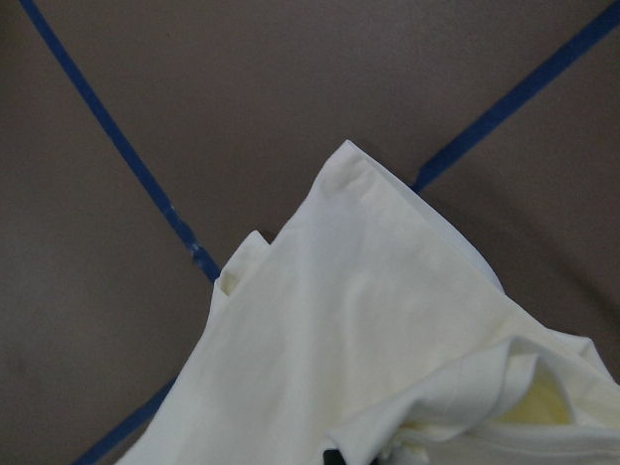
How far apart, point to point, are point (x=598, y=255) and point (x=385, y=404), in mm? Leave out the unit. 136
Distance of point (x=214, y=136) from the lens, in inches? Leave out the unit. 12
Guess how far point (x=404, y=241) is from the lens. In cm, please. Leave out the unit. 24
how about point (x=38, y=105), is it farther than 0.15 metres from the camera Yes.
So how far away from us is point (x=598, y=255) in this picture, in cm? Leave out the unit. 22
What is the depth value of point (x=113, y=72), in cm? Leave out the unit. 32
